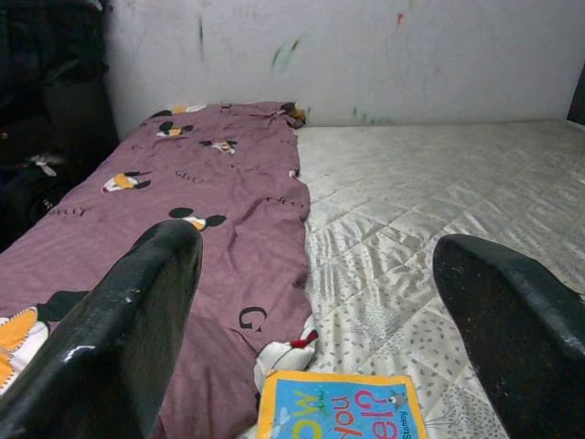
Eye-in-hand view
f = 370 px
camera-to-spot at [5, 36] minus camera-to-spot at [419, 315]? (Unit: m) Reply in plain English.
The front-to-back separation from the spot at [419, 315] back to the spot at [5, 36] is 0.417m.

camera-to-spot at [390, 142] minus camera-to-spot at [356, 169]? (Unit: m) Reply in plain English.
The front-to-back separation from the spot at [356, 169] back to the spot at [390, 142] is 0.226m.

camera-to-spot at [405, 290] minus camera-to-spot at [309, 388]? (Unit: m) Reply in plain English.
The front-to-back separation from the spot at [309, 388] back to the spot at [405, 290] is 0.168m.

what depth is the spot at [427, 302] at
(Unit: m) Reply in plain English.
The estimated depth of the spot at [427, 302] from the camera is 0.596m.

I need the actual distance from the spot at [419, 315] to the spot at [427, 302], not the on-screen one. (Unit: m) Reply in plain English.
The distance of the spot at [419, 315] from the spot at [427, 302] is about 0.037m.

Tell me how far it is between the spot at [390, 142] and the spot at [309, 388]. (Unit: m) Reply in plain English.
As the crow flies, the spot at [390, 142] to the spot at [309, 388] is 1.052m.

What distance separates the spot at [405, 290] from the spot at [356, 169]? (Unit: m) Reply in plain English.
As the crow flies, the spot at [405, 290] to the spot at [356, 169] is 0.548m.

